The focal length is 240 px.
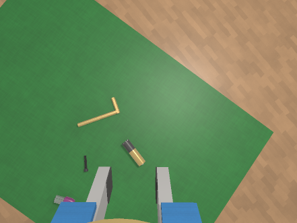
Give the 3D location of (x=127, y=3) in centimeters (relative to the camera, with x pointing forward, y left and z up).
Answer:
(46.6, 4.0, 20.3)

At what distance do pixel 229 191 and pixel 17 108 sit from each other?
408 millimetres

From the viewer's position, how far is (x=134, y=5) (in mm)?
466

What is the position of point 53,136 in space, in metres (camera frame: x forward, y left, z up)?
(0.422, 0.168, -0.046)

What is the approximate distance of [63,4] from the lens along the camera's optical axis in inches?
17.90

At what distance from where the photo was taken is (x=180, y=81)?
45.5 centimetres

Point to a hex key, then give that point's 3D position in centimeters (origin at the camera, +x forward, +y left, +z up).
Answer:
(102, 116), at (42.8, 8.3, -0.9)

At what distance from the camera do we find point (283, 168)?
0.449 meters

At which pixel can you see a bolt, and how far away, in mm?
(86, 164), 416 mm

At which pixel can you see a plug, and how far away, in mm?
(63, 198), 401 mm

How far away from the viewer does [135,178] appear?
16.72 inches

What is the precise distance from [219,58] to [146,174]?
0.843 feet

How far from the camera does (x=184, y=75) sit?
0.456 meters

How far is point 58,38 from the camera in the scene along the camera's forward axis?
446 mm

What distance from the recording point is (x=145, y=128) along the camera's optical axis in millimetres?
438

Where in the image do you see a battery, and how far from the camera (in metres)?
[133,152], 0.416 metres
